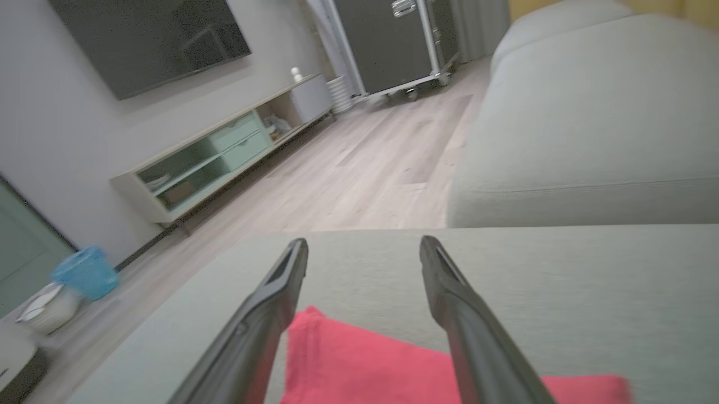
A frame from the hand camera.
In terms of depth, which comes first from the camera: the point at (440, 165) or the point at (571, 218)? The point at (571, 218).
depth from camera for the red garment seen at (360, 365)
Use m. Looks like 0.17 m.
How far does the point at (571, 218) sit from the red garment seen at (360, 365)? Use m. 0.38 m or so.
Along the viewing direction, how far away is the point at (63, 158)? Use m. Approximately 1.53 m.
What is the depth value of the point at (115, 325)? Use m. About 1.24 m.
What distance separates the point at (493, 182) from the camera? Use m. Its depth is about 0.45 m.
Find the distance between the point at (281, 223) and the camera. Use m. That's 1.43 m.
